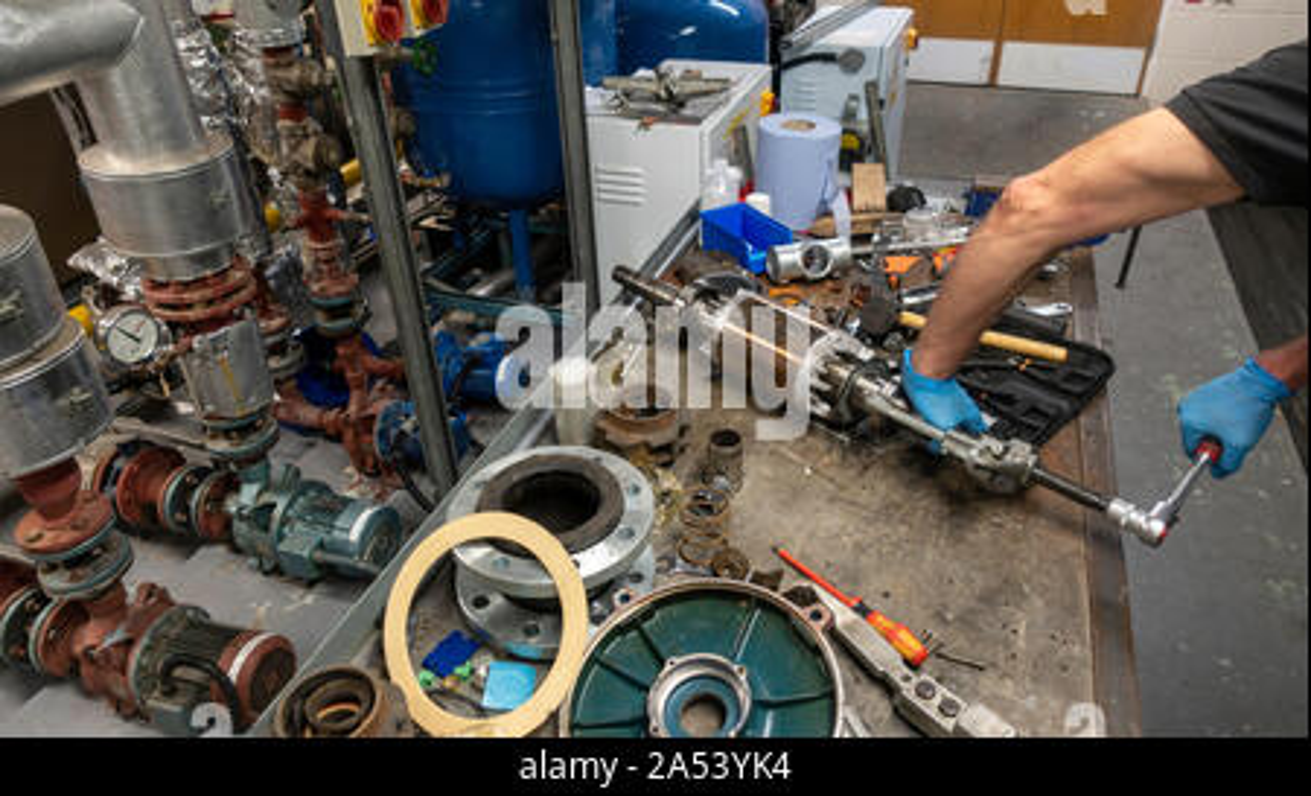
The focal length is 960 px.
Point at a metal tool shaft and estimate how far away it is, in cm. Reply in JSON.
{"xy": [959, 444], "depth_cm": 121.4}
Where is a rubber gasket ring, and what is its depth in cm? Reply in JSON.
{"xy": [566, 634], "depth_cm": 100.7}
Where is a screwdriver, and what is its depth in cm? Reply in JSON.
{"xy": [866, 613], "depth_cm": 113.1}
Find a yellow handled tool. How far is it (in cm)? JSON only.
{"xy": [997, 339], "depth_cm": 147.9}
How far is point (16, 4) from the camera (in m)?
1.059
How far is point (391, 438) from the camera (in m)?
1.926
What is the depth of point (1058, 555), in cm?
120.0
